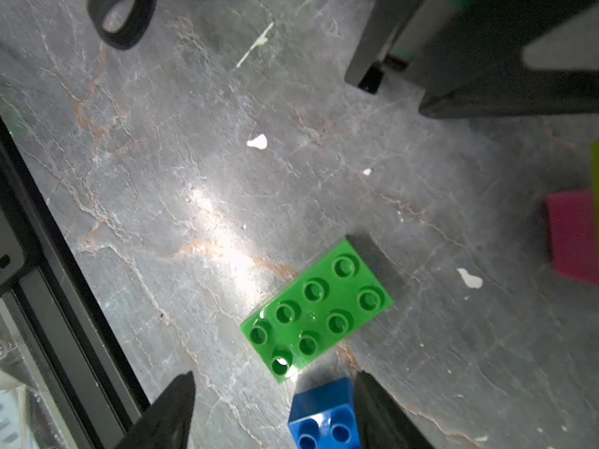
[INFO] the blue brick seen at 321,420 distance from lens: 0.124 metres.
[INFO] the green brick seen at 337,297 depth value: 0.117 metres.
[INFO] the green brick seen at 337,297 real-world length: 0.063 metres.
[INFO] grip width for the green brick seen at 337,297: 0.031 metres.
